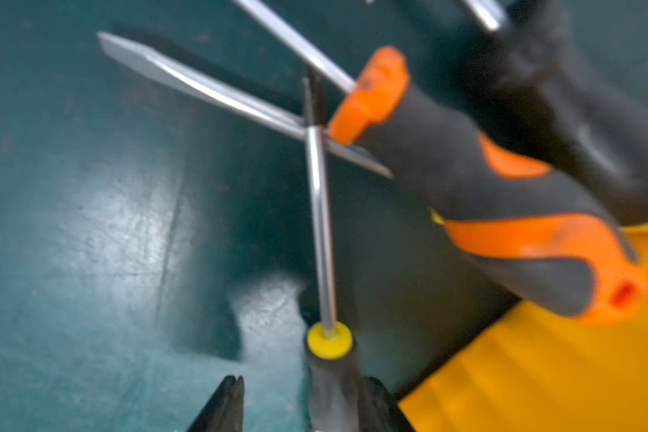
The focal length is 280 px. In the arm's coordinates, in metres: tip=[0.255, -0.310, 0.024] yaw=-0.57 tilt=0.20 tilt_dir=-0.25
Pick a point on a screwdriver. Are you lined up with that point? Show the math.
Screwdriver: at (527, 223)
Going straight down, the gripper lands at: (294, 357)
Error right in the image ≈ 0.047 m
Error up in the image ≈ 0.062 m
Image right, in the arm's axes = (cos(yaw), sin(yaw)) = (cos(-0.57), sin(-0.57)) = (0.842, -0.540)
Image up, in the arm's axes = (-sin(yaw), cos(yaw)) = (0.540, 0.842)
Move = error right * image right + error up * image up = 0.047 * (0.842, -0.540) + 0.062 * (0.540, 0.842) = (0.073, 0.027) m
New position = tip + move = (0.255, -0.310) + (0.073, 0.027) = (0.328, -0.283) m
Length of the move = sqrt(0.073^2 + 0.027^2) = 0.078 m
Lined up (within 0.02 m)? 0.078 >= 0.02, so no
